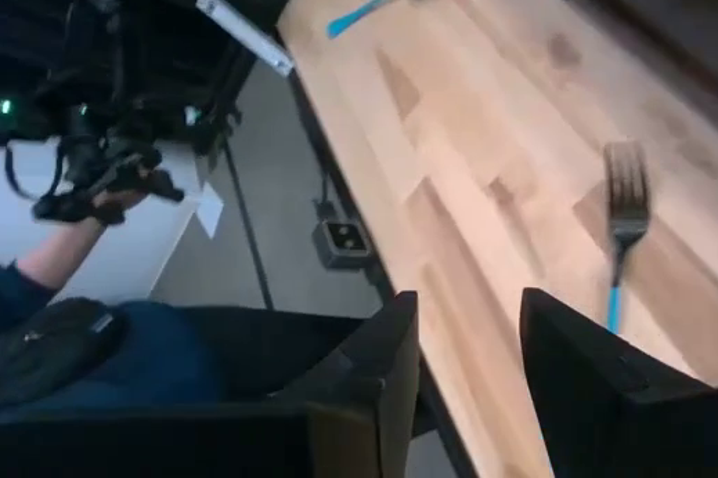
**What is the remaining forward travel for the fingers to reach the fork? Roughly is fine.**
The fork lies ahead of the gripper tips, along the gripper axis, by 0.21 meters.

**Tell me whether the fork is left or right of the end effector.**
To grasp the fork, the jaws have to slide right.

